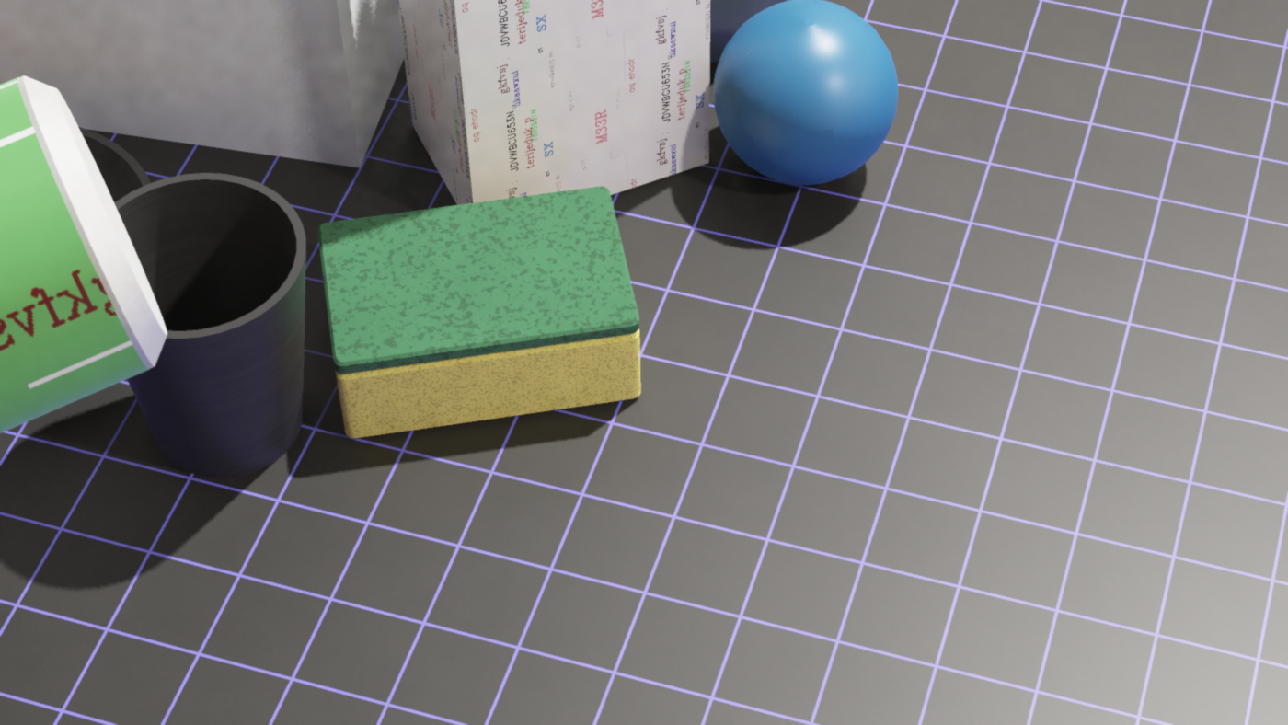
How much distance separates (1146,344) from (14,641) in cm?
39.6

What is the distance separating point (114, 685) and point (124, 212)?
0.152 m

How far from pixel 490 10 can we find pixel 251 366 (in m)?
0.145

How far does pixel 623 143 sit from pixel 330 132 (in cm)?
11.0

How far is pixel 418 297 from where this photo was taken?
2.722 ft

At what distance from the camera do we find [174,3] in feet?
2.897

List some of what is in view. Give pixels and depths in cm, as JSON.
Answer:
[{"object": "cup", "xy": [214, 280], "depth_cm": 83.5}]

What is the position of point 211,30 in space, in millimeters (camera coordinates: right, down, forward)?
(-156, -119, 890)

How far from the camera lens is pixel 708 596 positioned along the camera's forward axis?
0.798 m

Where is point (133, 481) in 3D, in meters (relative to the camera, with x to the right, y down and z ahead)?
(-0.172, 0.040, 0.832)

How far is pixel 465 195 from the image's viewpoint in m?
0.896

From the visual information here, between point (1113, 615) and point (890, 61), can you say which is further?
point (890, 61)

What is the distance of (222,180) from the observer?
2.646ft

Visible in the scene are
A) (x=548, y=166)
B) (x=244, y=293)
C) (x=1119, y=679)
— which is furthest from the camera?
(x=548, y=166)

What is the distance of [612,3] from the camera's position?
847 millimetres

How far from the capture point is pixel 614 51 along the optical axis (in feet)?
2.832

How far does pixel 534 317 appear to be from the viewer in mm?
823

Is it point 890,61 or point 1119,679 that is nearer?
point 1119,679
